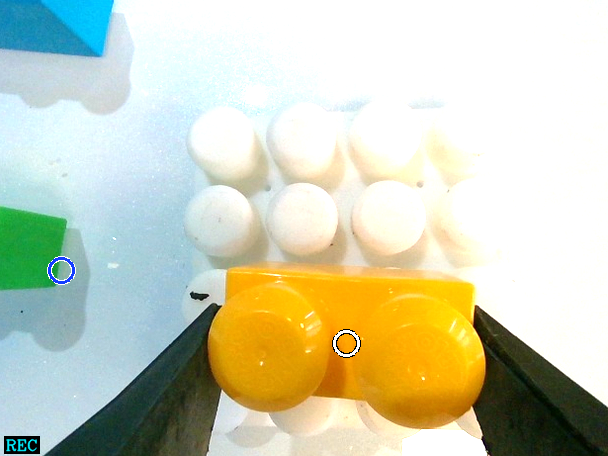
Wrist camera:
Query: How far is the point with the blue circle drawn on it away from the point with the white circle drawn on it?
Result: approx. 149 mm
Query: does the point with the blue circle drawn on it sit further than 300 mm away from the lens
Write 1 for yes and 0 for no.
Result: 0
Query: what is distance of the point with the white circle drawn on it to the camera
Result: approx. 90 mm
